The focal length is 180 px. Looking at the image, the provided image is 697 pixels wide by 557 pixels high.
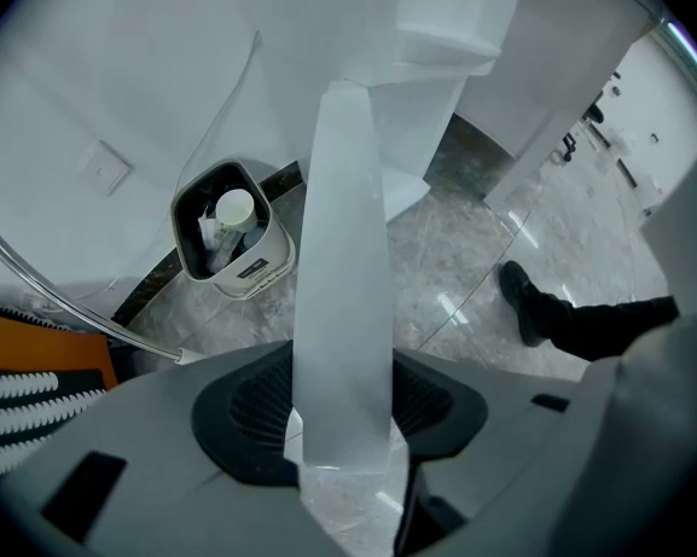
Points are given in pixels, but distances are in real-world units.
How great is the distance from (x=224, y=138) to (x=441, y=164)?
2.311ft

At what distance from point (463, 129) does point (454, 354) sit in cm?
97.7

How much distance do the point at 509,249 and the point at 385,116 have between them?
0.568 m

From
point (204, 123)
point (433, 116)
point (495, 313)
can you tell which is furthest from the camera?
point (495, 313)

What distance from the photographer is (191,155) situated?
250mm

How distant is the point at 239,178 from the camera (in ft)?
1.101

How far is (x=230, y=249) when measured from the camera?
0.887 feet

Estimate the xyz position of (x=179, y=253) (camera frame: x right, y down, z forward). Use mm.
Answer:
(-314, -42, 261)

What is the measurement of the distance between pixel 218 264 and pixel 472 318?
61.2 centimetres

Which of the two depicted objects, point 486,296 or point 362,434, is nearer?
point 362,434

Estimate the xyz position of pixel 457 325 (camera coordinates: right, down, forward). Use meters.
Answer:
(0.293, 0.130, 0.451)

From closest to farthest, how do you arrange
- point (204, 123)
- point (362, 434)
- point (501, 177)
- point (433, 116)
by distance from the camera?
point (362, 434)
point (204, 123)
point (433, 116)
point (501, 177)

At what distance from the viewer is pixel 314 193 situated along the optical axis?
3.98 inches

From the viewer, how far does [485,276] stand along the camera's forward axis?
483 mm

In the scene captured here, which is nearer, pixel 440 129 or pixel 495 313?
pixel 440 129

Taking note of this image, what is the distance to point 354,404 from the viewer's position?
3.27 inches

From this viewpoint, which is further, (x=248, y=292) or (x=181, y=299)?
(x=181, y=299)

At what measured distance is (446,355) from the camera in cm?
43.4

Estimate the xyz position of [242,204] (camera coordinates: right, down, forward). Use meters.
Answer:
(-0.191, -0.131, 0.282)

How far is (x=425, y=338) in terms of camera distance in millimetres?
446

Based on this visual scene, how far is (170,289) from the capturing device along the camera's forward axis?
466 mm

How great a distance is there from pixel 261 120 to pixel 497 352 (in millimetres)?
847

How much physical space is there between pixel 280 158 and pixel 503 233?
0.748 m
